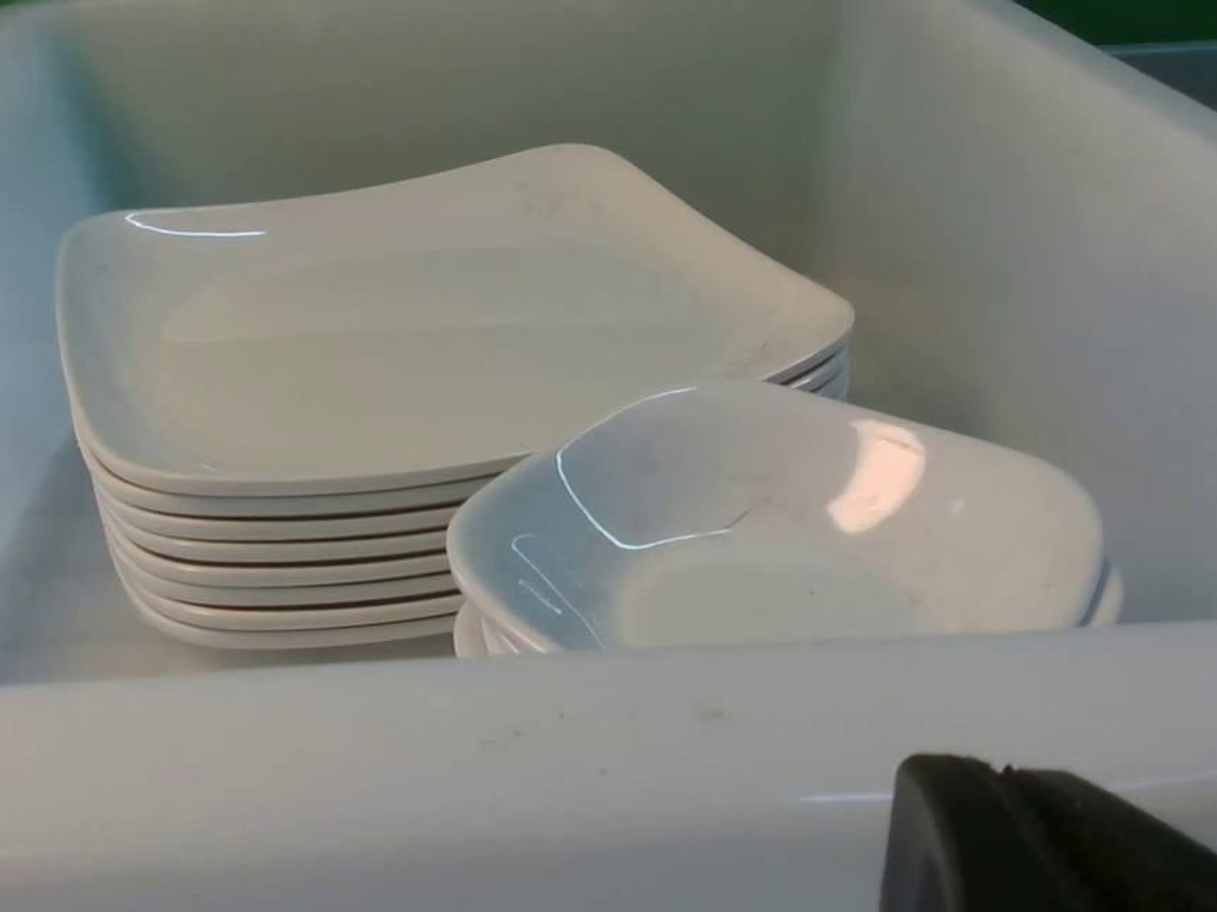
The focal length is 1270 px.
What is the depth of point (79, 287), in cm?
42.6
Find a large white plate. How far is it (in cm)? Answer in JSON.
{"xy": [371, 339], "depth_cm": 43.9}
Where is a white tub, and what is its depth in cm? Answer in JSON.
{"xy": [558, 831], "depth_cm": 12.9}
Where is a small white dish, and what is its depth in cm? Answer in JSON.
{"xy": [752, 515], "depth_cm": 29.9}
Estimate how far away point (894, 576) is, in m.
0.278
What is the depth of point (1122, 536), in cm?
33.2
